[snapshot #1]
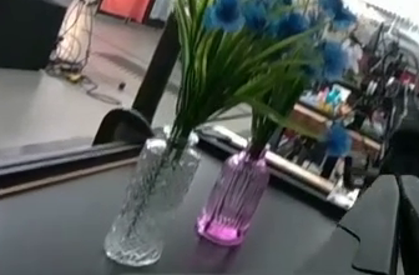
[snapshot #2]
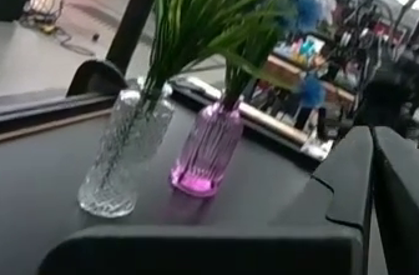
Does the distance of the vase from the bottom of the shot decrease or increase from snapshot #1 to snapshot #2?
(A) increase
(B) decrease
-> A
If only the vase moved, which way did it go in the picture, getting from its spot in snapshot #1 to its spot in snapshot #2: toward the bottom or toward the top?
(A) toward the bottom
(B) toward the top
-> B
